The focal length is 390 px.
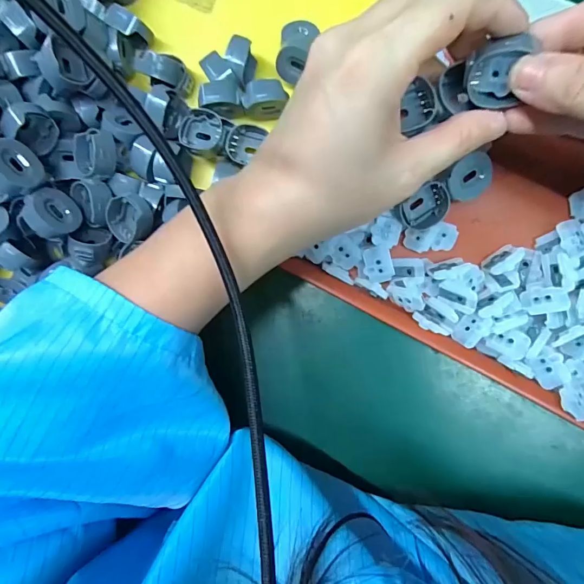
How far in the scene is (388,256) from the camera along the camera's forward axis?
232 mm

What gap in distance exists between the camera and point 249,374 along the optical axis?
0.156 meters

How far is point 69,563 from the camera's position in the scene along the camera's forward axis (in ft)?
0.535

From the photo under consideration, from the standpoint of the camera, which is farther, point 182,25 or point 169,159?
point 182,25

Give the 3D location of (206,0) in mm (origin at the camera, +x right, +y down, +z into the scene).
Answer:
(-58, -197, 265)

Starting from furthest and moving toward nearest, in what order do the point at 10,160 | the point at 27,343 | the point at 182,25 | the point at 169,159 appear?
the point at 182,25 → the point at 10,160 → the point at 27,343 → the point at 169,159

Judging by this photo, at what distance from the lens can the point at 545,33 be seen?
6.26 inches

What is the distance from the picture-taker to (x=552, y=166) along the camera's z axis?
0.225m

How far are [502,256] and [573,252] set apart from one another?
0.034 metres

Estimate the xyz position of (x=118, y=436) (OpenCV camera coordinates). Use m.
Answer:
(-0.088, 0.073, 0.198)

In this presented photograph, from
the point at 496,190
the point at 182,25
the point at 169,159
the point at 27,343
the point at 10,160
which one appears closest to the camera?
the point at 169,159

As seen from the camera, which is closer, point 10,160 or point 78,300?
point 78,300

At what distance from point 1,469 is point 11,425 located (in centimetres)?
1.8

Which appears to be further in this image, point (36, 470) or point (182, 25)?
point (182, 25)

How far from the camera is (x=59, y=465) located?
0.585 ft

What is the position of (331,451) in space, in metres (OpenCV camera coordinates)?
(0.026, 0.104, 0.254)

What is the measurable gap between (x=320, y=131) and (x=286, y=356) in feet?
0.500

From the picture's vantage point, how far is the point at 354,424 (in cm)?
26.2

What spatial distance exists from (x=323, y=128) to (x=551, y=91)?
0.089 m

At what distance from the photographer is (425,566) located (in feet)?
0.596

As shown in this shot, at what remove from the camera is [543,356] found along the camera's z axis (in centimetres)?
21.6

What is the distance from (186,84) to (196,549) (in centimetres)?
26.0
